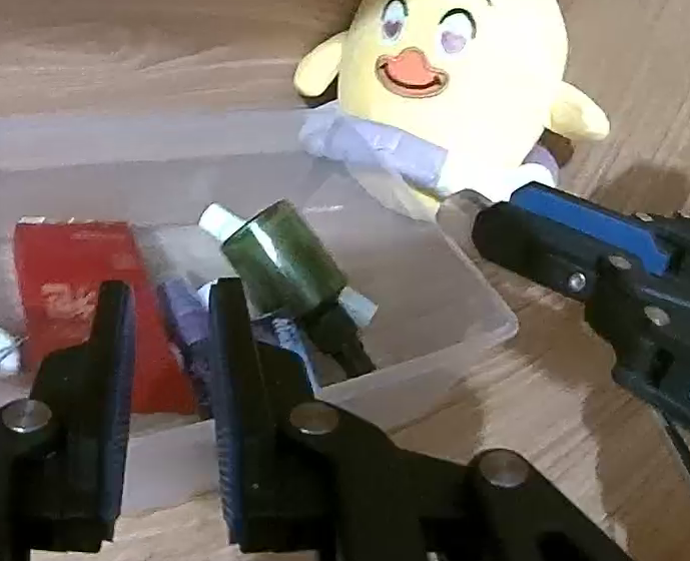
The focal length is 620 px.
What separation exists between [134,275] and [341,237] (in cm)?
13.6

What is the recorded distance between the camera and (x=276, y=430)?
84mm

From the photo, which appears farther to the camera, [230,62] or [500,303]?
[230,62]

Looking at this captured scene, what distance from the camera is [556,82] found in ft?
1.14

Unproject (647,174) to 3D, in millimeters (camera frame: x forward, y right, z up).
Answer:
(375, 207, 57)

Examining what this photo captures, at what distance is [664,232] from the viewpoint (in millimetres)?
193

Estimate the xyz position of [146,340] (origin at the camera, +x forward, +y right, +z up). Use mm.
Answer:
(233, -76, -25)

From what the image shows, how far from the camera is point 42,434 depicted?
0.243 ft

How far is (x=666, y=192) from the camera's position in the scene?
1.200 ft

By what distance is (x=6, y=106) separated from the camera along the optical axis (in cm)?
32.1

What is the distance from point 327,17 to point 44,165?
0.25 m

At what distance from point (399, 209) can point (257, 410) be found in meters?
0.24

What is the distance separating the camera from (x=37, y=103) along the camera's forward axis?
0.33m

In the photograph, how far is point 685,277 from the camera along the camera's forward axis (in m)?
0.19

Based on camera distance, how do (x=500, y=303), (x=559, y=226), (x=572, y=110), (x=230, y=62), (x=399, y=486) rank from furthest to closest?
(x=230, y=62), (x=572, y=110), (x=500, y=303), (x=559, y=226), (x=399, y=486)

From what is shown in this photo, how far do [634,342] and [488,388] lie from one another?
212 mm

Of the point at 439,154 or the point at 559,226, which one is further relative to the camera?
the point at 439,154
